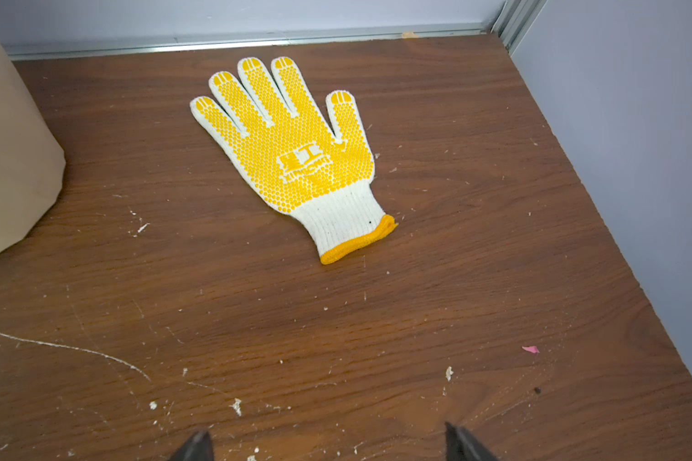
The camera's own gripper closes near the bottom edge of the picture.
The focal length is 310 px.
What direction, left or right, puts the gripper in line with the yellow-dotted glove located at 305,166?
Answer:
left
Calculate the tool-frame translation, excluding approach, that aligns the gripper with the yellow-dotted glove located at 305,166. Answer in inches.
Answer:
left: 0.6; up: 1.7
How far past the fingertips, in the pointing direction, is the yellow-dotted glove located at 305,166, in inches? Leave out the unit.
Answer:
9.3
